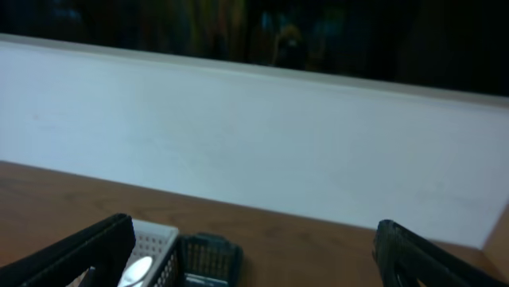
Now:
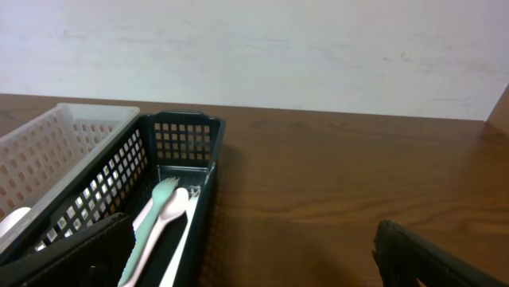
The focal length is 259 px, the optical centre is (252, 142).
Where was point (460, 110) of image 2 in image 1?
[454, 237]
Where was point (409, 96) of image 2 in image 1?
[406, 220]
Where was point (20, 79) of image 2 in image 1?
[86, 164]
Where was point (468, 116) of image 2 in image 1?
[463, 243]
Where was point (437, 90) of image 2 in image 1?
[431, 218]
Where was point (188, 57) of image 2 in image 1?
[220, 168]
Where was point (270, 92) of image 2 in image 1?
[283, 202]
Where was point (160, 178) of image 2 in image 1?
[187, 285]
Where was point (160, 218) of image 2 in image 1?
out of view
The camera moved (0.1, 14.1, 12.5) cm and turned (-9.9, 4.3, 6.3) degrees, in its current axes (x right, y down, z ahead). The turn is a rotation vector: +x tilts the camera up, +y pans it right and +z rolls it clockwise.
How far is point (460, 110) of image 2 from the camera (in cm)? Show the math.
Match in image 1: (454, 237)
Lens distortion: small
With the camera's turn undone = (454, 237) rotated by (9.9, -4.3, -6.3) degrees = (424, 166)
Shift in y = 166 - 110 = 56 px
Pixels from centre = 166 - 142 = 24 px
Depth = (focal length · move down - pixels from centre · move ahead) / shift = (259 · 14.1 - 24 · 12.5) / 56 = (3651.9 - 300) / 56 = 3351.9 / 56 = 59.9 cm
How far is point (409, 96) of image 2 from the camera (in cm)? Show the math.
Match in image 1: (406, 220)
Lens distortion: small
With the camera's turn undone = (406, 220) rotated by (9.9, -4.3, -6.3) degrees = (381, 156)
Shift in y = 156 - 96 = 60 px
Pixels from centre = 156 - 142 = 14 px
Depth = (focal length · move down - pixels from centre · move ahead) / shift = (259 · 14.1 - 14 · 12.5) / 60 = (3651.9 - 175) / 60 = 3476.9 / 60 = 57.9 cm
